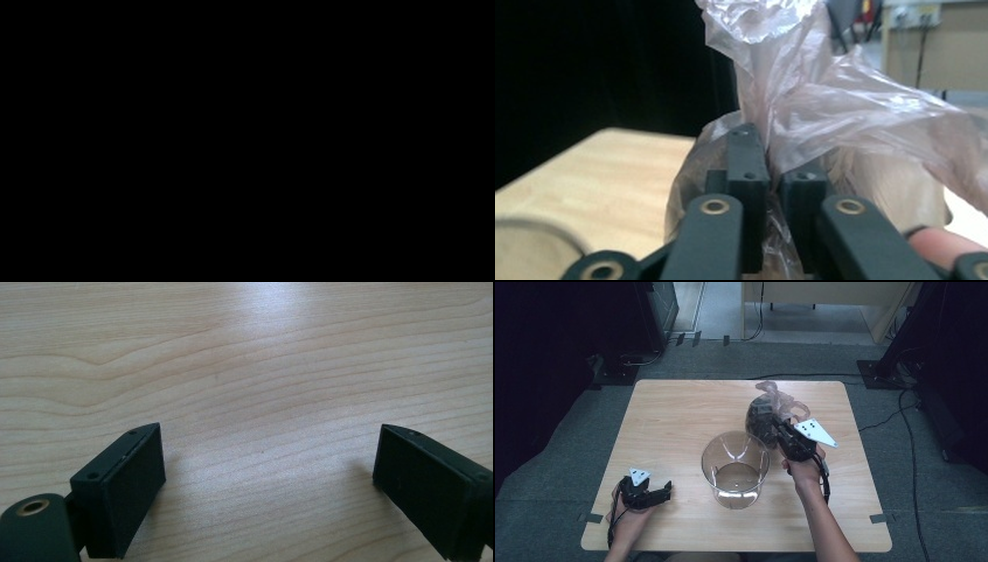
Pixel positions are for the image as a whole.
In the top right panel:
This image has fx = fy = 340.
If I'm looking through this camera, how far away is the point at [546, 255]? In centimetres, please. 36.4
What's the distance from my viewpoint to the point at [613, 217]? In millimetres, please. 405
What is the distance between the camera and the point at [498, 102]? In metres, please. 1.039
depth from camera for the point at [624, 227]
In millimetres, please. 387
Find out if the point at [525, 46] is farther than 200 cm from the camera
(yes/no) no
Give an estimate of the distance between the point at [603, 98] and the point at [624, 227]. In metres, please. 1.141
